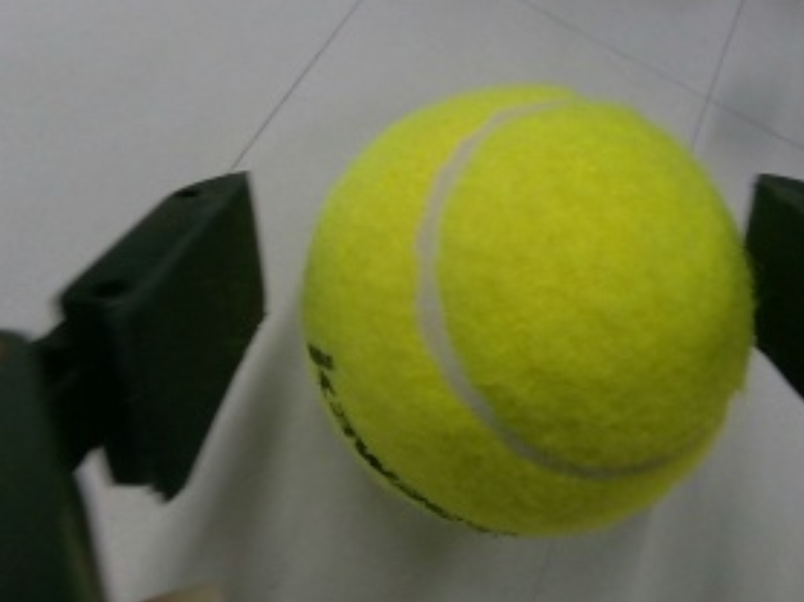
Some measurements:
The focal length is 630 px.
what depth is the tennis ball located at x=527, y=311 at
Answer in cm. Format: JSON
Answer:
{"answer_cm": 6.3}
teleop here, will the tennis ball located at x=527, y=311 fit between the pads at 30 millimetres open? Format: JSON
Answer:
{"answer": false}
